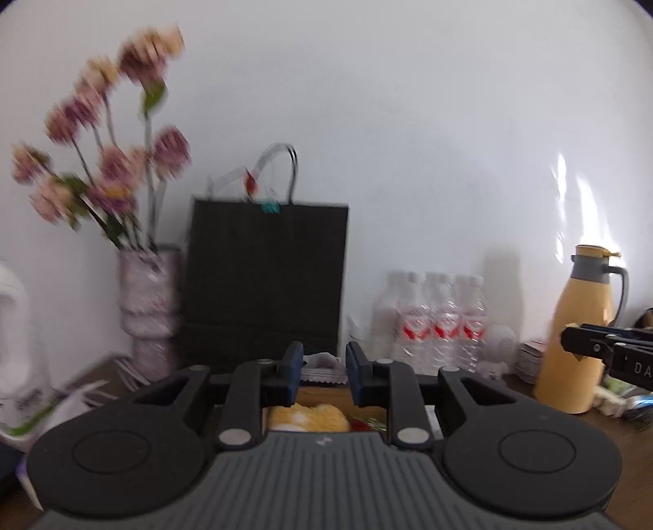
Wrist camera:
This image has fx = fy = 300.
**How far back is the surface at [451, 235] relative to the wooden container located at [319, 395], as seen by the camera?**
Around 0.167 m.

**How far back is the surface at [442, 245] relative to the surface at [325, 236], as seen by the camera?**
Around 0.121 m.

**How far back is the surface at [431, 134] relative to the surface at [555, 321], as seen by the camera?**
Around 0.092 m.

**What distance is the surface at [332, 250] from the camera at?**
Around 0.449 m.

**What's the spatial distance between the surface at [325, 236] and the wooden container located at [319, 395]?**
Around 0.230 m.

**Report the point-to-point distance between the surface at [451, 235] and the surface at [219, 246].**
Around 0.432 m.

**Let me know the depth of the surface at [219, 246].**
Around 0.451 m.

**Give an estimate of the distance between the surface at [442, 245] and the surface at [332, 250].**
Around 0.252 m.

